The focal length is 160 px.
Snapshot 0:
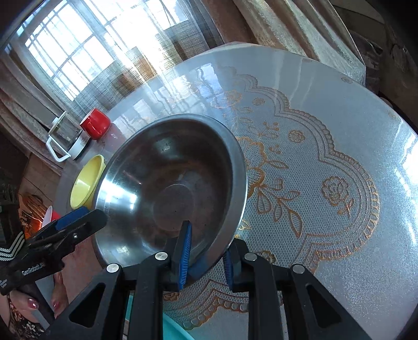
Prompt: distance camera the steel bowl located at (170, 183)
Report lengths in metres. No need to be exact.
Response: 0.18 meters

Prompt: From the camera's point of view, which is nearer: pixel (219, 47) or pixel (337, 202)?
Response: pixel (337, 202)

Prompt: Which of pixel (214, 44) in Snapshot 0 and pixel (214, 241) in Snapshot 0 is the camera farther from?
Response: pixel (214, 44) in Snapshot 0

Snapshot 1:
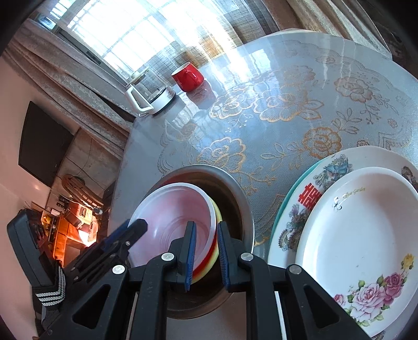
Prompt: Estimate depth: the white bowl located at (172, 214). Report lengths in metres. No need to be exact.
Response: 0.19 meters

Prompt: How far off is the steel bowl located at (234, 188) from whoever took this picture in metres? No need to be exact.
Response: 0.15 meters

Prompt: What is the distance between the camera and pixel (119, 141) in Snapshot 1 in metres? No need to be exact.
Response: 1.07 meters

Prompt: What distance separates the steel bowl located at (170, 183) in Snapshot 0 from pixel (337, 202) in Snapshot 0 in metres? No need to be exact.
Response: 0.18 meters

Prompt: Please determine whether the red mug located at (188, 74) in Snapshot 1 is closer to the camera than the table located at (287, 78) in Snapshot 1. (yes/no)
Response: no

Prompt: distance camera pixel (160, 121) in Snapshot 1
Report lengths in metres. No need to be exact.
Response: 0.49 meters

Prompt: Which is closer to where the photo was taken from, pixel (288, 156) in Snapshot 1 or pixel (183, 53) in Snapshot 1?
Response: pixel (288, 156) in Snapshot 1

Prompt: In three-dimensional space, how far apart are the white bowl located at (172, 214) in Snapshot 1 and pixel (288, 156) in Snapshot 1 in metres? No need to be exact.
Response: 0.16 meters

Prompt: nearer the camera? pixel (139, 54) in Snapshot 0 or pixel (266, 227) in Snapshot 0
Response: pixel (266, 227) in Snapshot 0

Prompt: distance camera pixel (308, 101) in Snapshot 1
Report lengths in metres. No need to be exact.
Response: 0.21 meters

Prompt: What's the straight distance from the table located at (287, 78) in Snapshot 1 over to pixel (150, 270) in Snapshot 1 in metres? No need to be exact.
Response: 0.39 meters

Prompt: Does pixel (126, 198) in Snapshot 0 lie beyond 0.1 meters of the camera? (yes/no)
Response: yes

